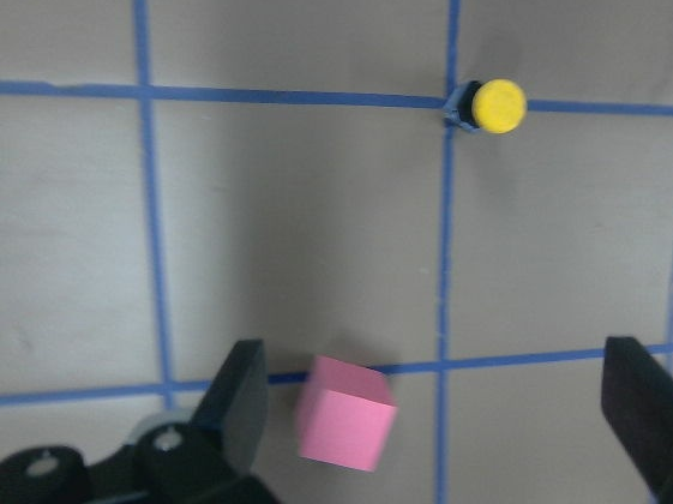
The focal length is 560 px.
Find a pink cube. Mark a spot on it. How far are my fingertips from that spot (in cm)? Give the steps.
Where the fingertips would meet: at (434, 350), depth ≈ 15.9 cm
Pink cube: at (348, 408), depth ≈ 43.5 cm
Forward = object depth − fingertip depth = 43.5 − 15.9 = 27.6 cm
Right of the fingertips ≈ -4.7 cm
Down from the fingertips ≈ 11.2 cm
Total distance = √(forward² + right² + down²) = √(27.6² + (-4.7)² + 11.2²) = 30.2 cm
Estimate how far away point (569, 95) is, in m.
0.493
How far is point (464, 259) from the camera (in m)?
0.499
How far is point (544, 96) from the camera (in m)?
0.488
